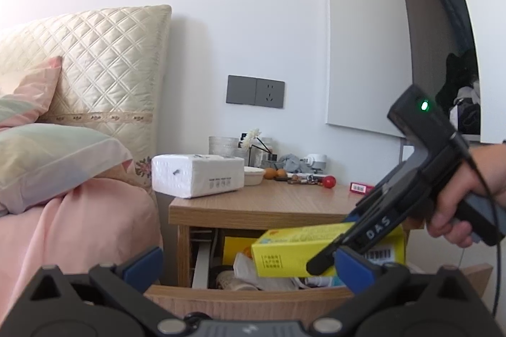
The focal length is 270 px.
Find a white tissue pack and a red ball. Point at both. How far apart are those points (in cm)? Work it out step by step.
White tissue pack: at (185, 176), depth ~ 35.7 cm
Red ball: at (328, 181), depth ~ 58.2 cm
Gap in the image plane ~ 26.4 cm
Depth gap = 58.2 - 35.7 = 22.5 cm
Distance = sqrt(gap in the image plane**2 + depth gap**2) = sqrt(26.4**2 + 22.5**2) = 34.7 cm
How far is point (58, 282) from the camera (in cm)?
6.9
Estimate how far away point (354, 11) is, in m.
0.721
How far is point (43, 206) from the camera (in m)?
0.278
